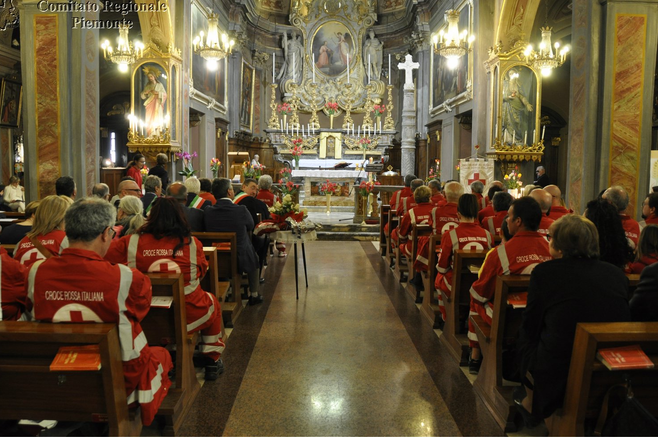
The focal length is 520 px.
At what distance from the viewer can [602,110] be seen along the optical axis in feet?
21.3

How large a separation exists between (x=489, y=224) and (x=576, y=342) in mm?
3146

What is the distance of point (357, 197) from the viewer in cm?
1178

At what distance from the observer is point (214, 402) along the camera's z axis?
3294 mm

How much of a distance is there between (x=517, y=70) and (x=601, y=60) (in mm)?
4427

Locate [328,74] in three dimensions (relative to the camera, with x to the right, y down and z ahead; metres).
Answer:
(-0.03, -5.60, 20.31)

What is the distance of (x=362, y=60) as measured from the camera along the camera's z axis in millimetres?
20166

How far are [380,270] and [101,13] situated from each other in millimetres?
11832

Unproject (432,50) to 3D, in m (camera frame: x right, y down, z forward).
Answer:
(3.11, -5.03, 15.65)

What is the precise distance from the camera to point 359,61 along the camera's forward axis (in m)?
20.1

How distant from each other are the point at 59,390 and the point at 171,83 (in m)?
10.2

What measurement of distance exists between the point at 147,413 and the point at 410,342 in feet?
8.44

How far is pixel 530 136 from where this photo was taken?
1098cm

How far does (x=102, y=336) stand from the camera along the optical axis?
2.04 metres

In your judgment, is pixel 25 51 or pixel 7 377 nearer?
pixel 7 377

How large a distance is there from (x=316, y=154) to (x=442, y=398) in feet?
48.5

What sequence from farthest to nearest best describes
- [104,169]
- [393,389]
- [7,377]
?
[104,169]
[393,389]
[7,377]

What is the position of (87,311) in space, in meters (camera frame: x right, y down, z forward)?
(-1.06, 0.41, 2.30)

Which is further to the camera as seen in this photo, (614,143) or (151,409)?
(614,143)

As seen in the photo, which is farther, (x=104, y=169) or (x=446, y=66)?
(x=446, y=66)

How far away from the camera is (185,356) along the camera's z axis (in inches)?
125

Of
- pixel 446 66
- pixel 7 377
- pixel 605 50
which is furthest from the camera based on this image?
pixel 446 66

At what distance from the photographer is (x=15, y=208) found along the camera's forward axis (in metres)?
8.15
